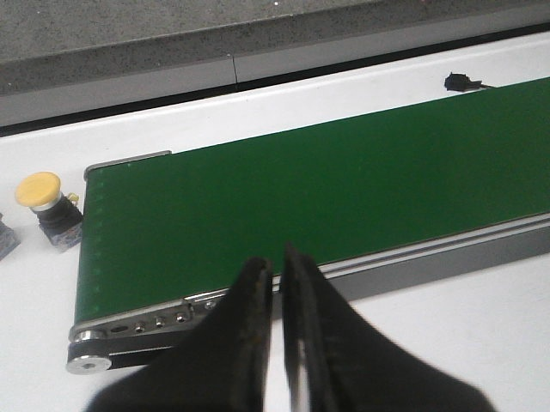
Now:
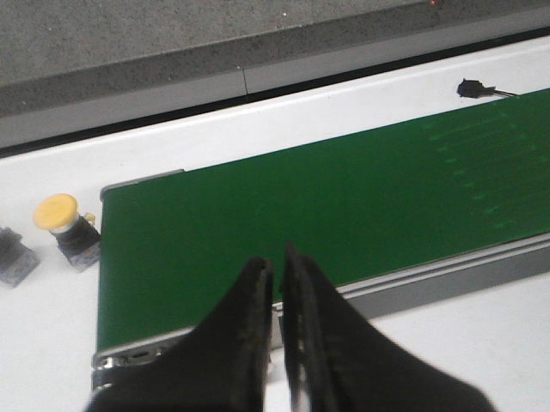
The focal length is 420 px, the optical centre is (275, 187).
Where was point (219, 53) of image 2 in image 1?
[209, 39]
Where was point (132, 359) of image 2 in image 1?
[111, 333]
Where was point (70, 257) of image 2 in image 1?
[51, 237]
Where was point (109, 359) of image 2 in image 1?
[87, 332]
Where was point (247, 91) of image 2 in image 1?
[236, 79]
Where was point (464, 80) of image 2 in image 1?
[451, 73]
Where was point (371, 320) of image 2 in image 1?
[354, 303]
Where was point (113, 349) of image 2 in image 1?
[91, 322]
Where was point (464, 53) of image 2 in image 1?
[452, 49]
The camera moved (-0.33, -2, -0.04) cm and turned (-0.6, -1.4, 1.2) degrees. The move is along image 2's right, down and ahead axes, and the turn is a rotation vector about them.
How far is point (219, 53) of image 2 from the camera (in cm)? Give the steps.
Same point in image 1: (209, 39)
Lens distortion: small
With the camera's turn undone = (209, 39) rotated by (0.6, 1.4, -1.2) degrees = (216, 36)
Shift in y = 36 - 53 = -17 px
Pixels from centre = 36 - 187 = -151 px
Depth = (focal length · move down - pixels from centre · move ahead) / shift = (420 · (-2) - (-151) · (-0.04)) / (-17) = (-840 - 6.04) / (-17) = -846.04 / (-17) = 49.8 cm
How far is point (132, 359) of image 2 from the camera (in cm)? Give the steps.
Same point in image 1: (111, 333)
Lens distortion: small
With the camera's turn undone = (111, 333) rotated by (0.6, 1.4, -1.2) degrees = (126, 330)
Shift in y = 330 - 359 = -29 px
Pixels from centre = 330 - 187 = 143 px
Depth = (focal length · move down - pixels from centre · move ahead) / shift = (420 · (-2) - 143 · (-0.04)) / (-29) = (-840 - (-5.72)) / (-29) = -834.28 / (-29) = 28.8 cm
